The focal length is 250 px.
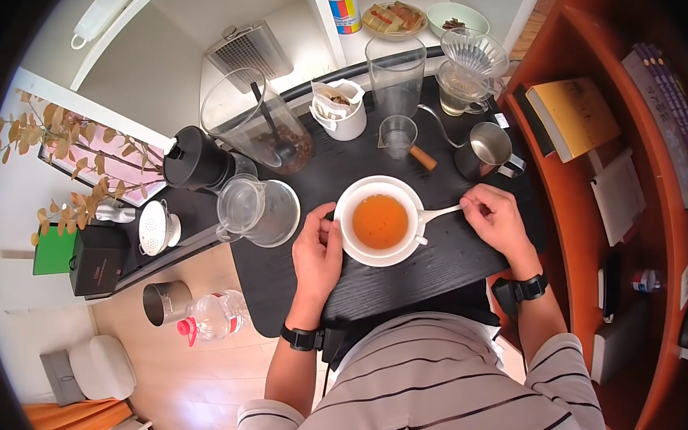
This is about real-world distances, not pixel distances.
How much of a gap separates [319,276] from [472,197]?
261mm

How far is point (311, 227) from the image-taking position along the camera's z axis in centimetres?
36.0

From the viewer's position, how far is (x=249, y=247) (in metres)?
0.438

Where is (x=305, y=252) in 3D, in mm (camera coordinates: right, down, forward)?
(-55, 53, 347)

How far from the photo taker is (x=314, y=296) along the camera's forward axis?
0.350m

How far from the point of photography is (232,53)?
0.344 metres

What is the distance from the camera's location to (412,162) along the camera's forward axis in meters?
0.436

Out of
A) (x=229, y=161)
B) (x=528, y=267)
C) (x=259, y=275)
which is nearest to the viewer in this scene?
(x=528, y=267)

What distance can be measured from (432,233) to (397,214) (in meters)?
0.072

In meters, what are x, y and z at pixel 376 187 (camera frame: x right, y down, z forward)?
(0.046, -0.038, 0.342)

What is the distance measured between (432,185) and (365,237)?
14.8 cm

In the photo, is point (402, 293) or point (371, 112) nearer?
point (402, 293)

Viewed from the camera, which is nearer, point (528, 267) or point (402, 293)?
point (528, 267)

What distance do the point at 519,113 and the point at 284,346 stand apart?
698 millimetres

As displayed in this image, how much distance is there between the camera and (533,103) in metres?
0.380

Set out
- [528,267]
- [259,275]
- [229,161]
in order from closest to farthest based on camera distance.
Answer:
[528,267] → [229,161] → [259,275]

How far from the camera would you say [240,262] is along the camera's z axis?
44.6 cm

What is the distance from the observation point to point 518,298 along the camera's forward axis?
1.037 feet

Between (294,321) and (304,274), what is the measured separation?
0.264ft

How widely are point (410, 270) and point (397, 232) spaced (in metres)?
0.073

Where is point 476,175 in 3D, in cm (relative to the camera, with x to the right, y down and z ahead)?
(22.1, -7.0, 37.2)

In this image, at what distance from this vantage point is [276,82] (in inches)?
17.99
